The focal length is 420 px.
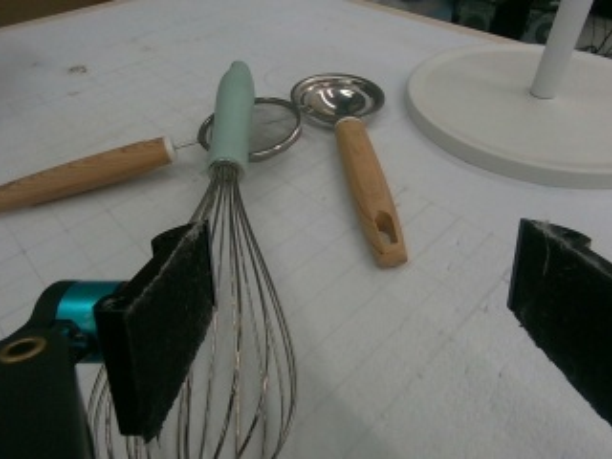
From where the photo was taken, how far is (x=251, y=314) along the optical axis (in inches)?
7.65

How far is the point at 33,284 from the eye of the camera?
21.6 cm

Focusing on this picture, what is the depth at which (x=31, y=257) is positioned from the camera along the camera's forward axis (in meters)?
0.230

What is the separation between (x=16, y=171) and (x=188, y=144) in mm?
117

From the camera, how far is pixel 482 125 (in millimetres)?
280

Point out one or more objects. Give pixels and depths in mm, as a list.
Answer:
- wooden handle (370, 190): 228 mm
- mint-green handle (232, 109): 244 mm

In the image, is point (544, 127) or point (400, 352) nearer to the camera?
point (400, 352)

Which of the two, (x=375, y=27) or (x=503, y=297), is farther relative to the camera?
(x=375, y=27)

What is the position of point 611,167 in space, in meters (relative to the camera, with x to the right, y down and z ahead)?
(0.180, -0.037, 0.238)

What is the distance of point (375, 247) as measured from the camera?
0.207 metres

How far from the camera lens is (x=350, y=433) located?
0.153 metres

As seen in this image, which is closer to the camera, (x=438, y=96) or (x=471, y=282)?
(x=471, y=282)

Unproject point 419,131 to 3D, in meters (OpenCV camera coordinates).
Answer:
(0.084, -0.072, 0.302)

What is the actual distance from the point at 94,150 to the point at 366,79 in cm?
21.4

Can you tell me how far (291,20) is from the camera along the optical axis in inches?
19.27

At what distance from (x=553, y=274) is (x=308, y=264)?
0.140m

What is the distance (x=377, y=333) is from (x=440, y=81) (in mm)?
236

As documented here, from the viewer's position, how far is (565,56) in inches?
11.32
